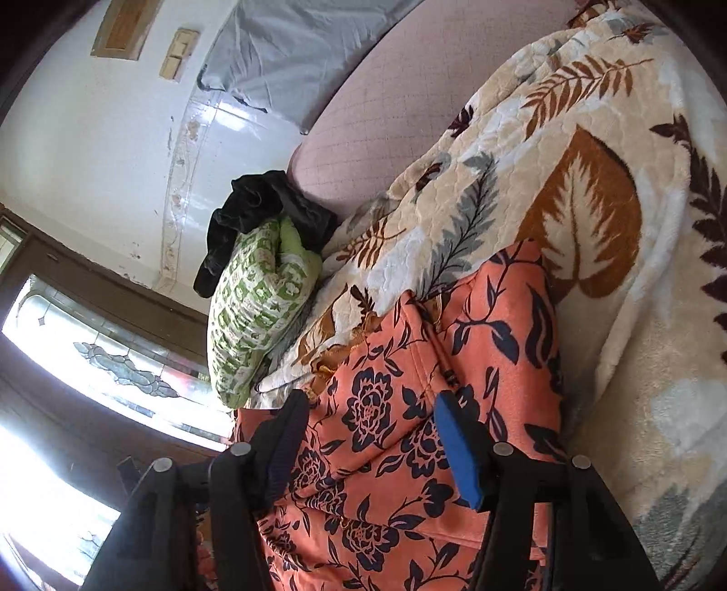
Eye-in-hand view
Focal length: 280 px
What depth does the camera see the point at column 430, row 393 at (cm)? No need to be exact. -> It's roughly 19 cm from the lens.
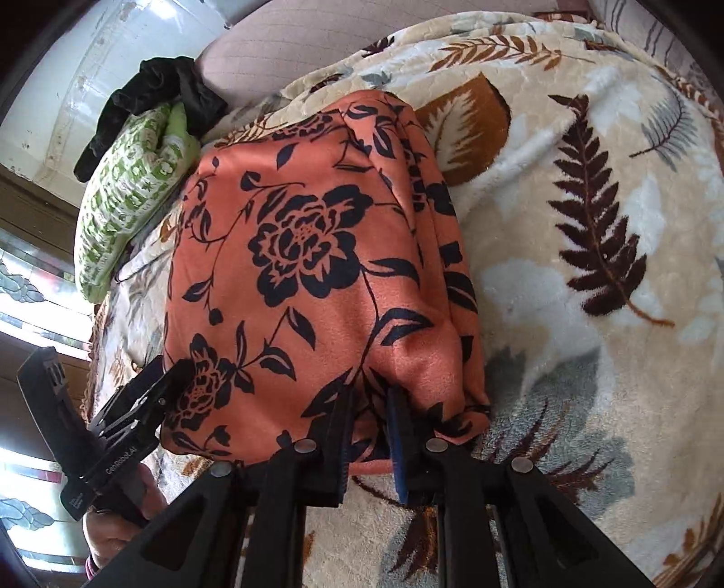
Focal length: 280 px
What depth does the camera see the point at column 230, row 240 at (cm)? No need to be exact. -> It's roughly 17 cm from the lens.
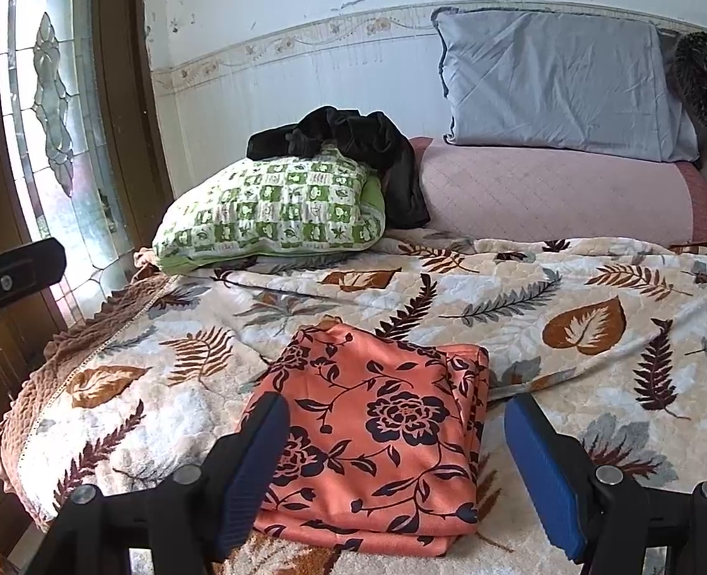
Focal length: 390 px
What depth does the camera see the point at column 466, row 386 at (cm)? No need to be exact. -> It's roughly 39 cm from the lens.
